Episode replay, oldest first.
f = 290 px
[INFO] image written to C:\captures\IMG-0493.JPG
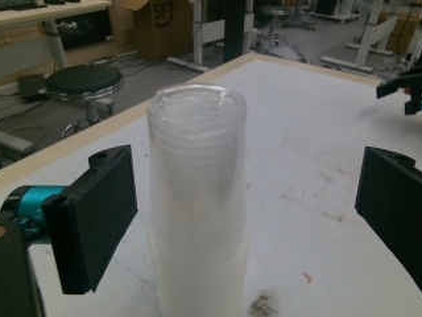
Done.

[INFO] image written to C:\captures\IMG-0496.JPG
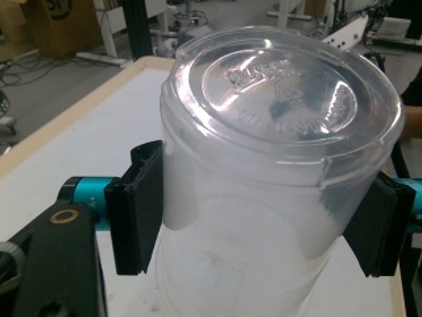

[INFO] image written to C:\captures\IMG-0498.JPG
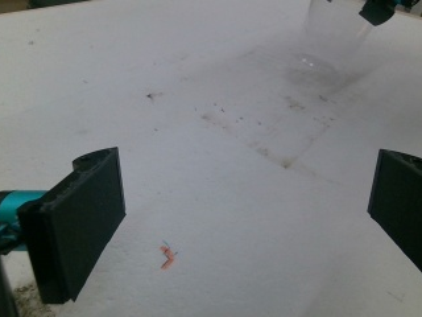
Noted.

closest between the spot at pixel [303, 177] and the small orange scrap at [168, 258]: The small orange scrap at [168, 258]
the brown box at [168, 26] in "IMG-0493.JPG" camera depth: 255.0 cm
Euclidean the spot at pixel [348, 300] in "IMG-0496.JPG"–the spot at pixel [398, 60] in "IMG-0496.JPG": 273.7 cm
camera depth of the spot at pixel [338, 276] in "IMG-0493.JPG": 26.7 cm
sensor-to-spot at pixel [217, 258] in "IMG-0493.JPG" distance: 16.5 cm
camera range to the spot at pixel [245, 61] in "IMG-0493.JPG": 83.6 cm
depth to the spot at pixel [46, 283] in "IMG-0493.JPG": 25.9 cm
